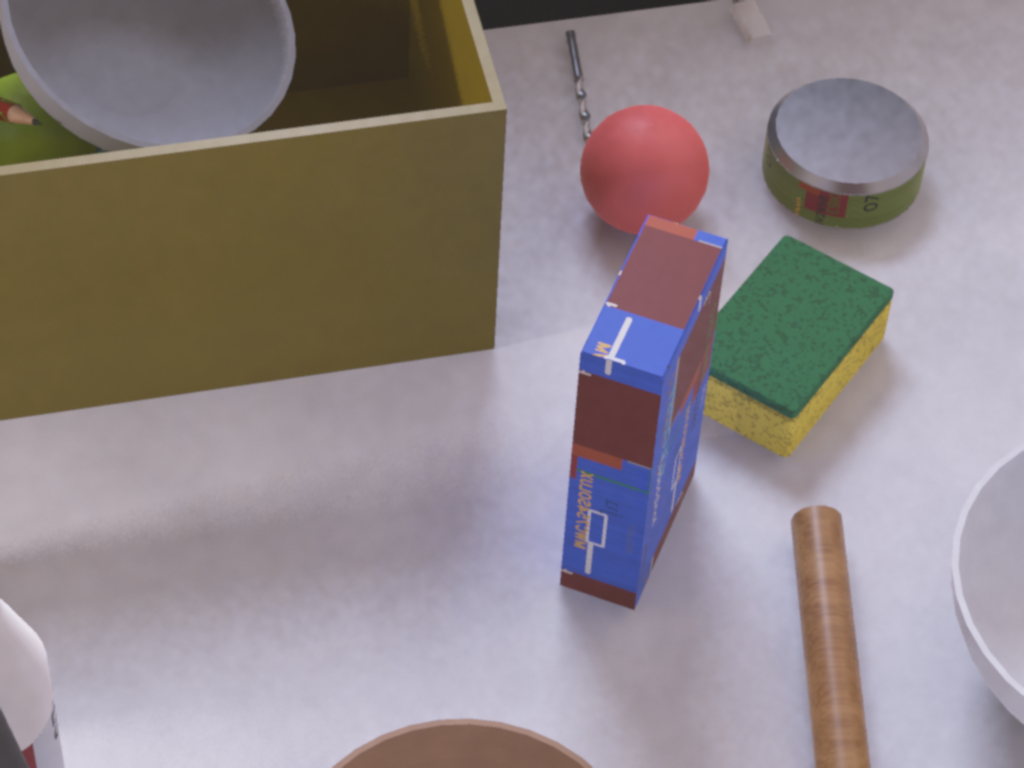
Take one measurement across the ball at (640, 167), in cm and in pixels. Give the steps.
Physical size ≈ 6.6 cm
Opposite edges: (581, 182), (706, 152)
Size in pixels = √((706 - 581)² + (182 - 152)²) = 129 px
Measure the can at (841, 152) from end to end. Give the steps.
Physical size ≈ 8.3 cm
Opposite edges: (765, 138), (923, 169)
Size in pixels = √((923 - 765)² + (169 - 138)²) = 161 px
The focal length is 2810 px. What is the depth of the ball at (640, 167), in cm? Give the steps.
Distance = focal length · physical size / size in pixels = 2810 · 6.6 / 129 = 143.8 cm
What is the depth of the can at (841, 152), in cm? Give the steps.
Distance = focal length · physical size / size in pixels = 2810 · 8.3 / 161 = 144.9 cm
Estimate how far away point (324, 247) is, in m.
1.326
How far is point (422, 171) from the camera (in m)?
1.301
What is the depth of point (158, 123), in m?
1.340
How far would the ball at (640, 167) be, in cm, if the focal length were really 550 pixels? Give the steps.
Distance = focal length · physical size / size in pixels = 550 · 6.6 / 129 = 28.1 cm
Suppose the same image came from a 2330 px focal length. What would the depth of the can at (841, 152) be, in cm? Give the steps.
Distance = focal length · physical size / size in pixels = 2330 · 8.3 / 161 = 120.1 cm
